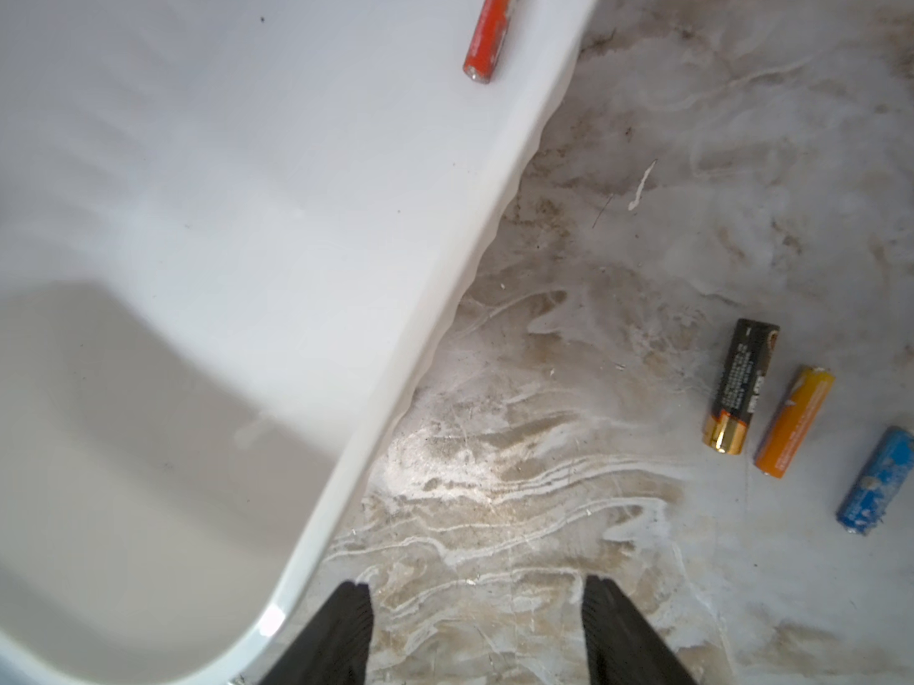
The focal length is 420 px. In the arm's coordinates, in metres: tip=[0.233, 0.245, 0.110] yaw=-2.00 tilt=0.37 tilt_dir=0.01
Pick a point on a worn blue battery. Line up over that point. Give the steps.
Worn blue battery: at (897, 454)
Where the gripper would land: (516, 453)
Offset right in the image: about 0.146 m
Offset up in the image: about 0.011 m
Image right, in the arm's axes = (cos(yaw), sin(yaw)) = (cos(-2.00), sin(-2.00)) = (-0.416, -0.909)
Image up, in the arm's axes = (-sin(yaw), cos(yaw)) = (0.909, -0.416)
Move = offset right * image right + offset up * image up = 0.146 * (-0.416, -0.909) + 0.011 * (0.909, -0.416) = (-0.051, -0.137) m
Target = tip + move = (0.233, 0.245) + (-0.051, -0.137) = (0.182, 0.108) m
Length of the move = sqrt((-0.051)^2 + (-0.137)^2) = 0.146 m
Lined up before moving (within 0.02 m)? 0.146 >= 0.02, so no
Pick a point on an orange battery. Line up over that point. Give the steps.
Orange battery: at (814, 381)
Where the gripper would land: (516, 453)
Offset right in the image: about 0.114 m
Offset up in the image: about 0.035 m
Image right, in the arm's axes = (cos(yaw), sin(yaw)) = (cos(-2.00), sin(-2.00)) = (-0.416, -0.909)
Image up, in the arm's axes = (-sin(yaw), cos(yaw)) = (0.909, -0.416)
Move = offset right * image right + offset up * image up = 0.114 * (-0.416, -0.909) + 0.035 * (0.909, -0.416) = (-0.016, -0.118) m
Target = tip + move = (0.233, 0.245) + (-0.016, -0.118) = (0.217, 0.127) m
Length of the move = sqrt((-0.016)^2 + (-0.118)^2) = 0.119 m
Lined up before moving (within 0.02 m)? 0.119 >= 0.02, so no
